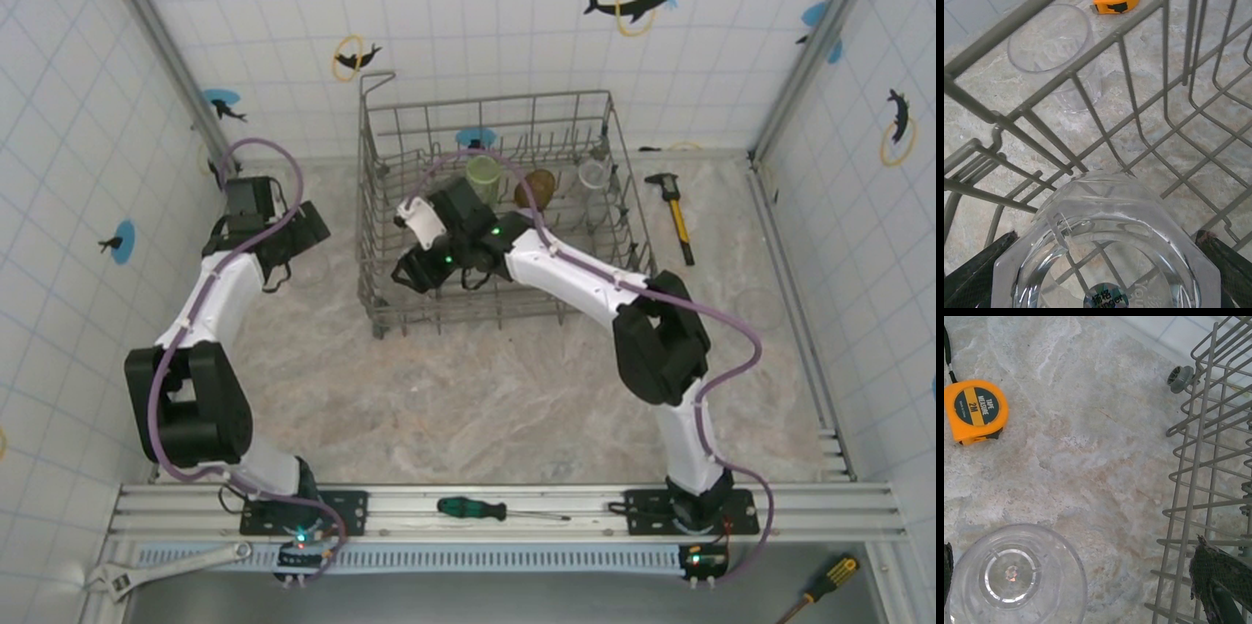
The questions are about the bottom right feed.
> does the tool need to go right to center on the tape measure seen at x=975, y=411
No
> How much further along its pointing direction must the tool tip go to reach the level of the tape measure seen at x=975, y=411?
17 centimeters
